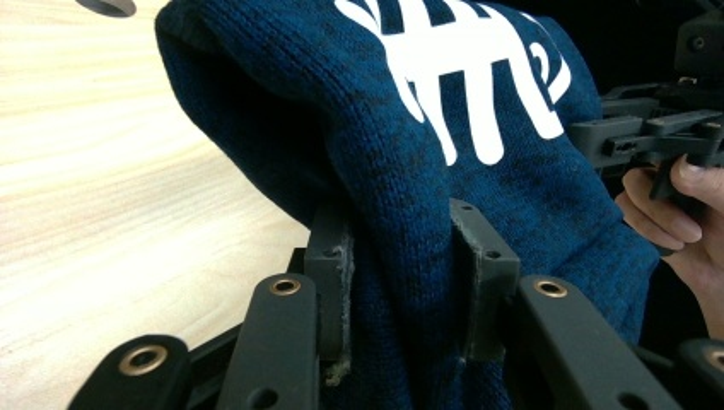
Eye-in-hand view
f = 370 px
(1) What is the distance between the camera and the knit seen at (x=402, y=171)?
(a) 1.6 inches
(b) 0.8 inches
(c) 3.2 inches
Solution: c
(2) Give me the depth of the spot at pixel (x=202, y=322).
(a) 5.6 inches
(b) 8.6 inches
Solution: b
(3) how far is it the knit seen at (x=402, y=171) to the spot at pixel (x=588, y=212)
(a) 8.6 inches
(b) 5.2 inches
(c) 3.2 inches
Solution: b
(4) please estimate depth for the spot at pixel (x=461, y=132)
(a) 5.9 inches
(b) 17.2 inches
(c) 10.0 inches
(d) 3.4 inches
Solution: a
